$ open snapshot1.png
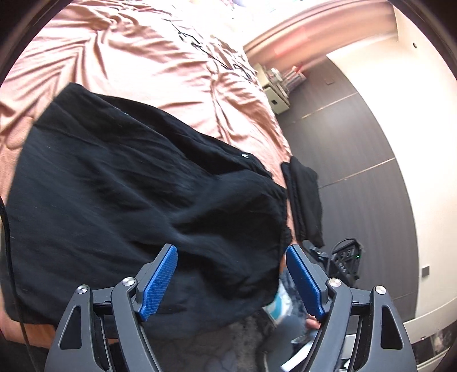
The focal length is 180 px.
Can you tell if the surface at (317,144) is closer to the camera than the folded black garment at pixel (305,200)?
No

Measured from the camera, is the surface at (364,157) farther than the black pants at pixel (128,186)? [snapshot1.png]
Yes

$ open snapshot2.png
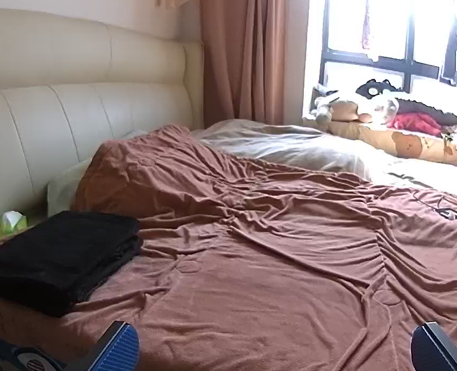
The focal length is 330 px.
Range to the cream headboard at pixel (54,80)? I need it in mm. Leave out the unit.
972

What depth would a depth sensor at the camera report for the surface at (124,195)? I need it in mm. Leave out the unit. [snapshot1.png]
173

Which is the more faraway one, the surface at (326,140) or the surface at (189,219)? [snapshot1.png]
surface at (326,140)

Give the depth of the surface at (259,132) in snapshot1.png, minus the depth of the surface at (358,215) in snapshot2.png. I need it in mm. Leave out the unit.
-300

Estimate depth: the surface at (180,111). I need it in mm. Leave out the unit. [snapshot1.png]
317

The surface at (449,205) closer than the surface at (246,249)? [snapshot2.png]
No

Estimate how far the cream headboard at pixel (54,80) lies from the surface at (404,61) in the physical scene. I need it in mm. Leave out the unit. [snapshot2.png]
2458

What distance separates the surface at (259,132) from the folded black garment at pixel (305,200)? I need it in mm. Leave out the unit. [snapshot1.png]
285

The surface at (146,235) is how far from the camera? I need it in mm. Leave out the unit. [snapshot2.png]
764

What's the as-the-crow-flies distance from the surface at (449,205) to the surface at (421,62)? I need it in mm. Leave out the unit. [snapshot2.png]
1799

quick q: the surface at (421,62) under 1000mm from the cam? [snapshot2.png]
No

